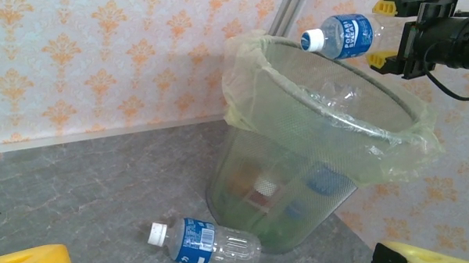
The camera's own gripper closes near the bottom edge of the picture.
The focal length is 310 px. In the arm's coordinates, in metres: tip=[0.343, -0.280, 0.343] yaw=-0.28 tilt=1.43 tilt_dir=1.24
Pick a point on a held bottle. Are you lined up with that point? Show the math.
Held bottle: at (344, 35)
Spot straight below the gripper: below the picture
Error right in the picture: about 0.173 m
Error up in the picture: about 0.379 m
Picture right, in the arm's axes = (cos(yaw), sin(yaw)) = (cos(-0.28), sin(-0.28)) = (0.961, -0.276)
Picture up, in the arm's axes = (-sin(yaw), cos(yaw)) = (0.276, 0.961)
Move = error right * picture right + error up * picture up = 0.173 * (0.961, -0.276) + 0.379 * (0.276, 0.961) = (0.271, 0.316) m
Target = tip + move = (0.343, -0.280) + (0.271, 0.316) = (0.614, 0.036) m
Distance to move = sqrt(0.271^2 + 0.316^2) = 0.416 m
Lined up (within 0.02 m)? 0.416 >= 0.02, so no
